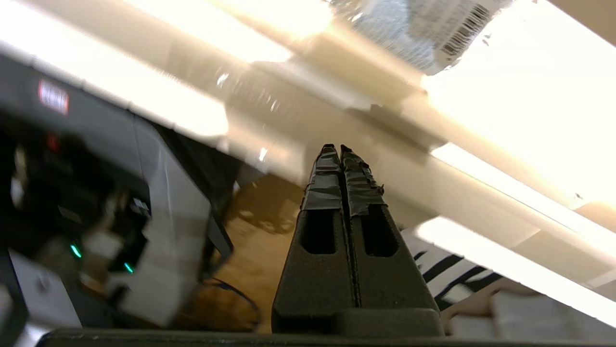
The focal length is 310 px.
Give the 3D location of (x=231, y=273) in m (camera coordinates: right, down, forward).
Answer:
(-0.248, 0.318, 0.993)

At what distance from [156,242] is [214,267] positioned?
0.124 meters

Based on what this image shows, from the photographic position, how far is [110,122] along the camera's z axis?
1.204 feet

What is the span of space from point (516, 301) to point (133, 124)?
98.1 cm

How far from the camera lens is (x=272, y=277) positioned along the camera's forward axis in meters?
0.971

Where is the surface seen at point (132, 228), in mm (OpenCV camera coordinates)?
(-391, 120, 684)

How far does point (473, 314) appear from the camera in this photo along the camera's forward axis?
0.925 meters

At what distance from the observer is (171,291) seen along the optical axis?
0.580 metres

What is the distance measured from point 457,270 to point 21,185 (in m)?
0.930

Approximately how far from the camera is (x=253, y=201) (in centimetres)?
76.6

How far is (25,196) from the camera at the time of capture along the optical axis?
49.2cm

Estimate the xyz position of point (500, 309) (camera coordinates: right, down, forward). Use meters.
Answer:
(0.517, 0.363, 0.828)

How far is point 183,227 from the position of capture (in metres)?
0.485

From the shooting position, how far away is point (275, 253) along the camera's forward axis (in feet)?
2.907

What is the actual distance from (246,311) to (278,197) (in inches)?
23.67

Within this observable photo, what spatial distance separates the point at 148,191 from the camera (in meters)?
0.434

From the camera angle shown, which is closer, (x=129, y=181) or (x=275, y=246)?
(x=129, y=181)

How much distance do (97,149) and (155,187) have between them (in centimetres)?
8.5

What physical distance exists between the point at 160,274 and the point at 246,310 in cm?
64.2
